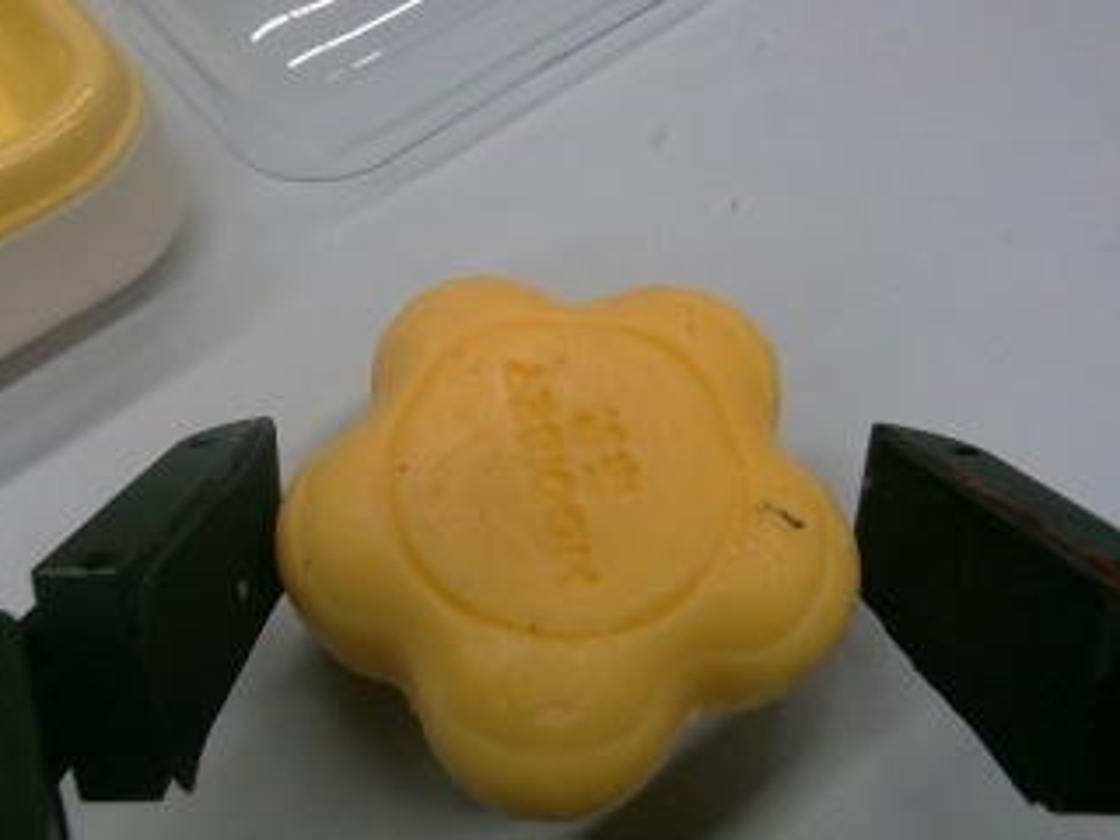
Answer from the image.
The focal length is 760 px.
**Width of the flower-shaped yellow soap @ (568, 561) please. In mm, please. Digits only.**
59

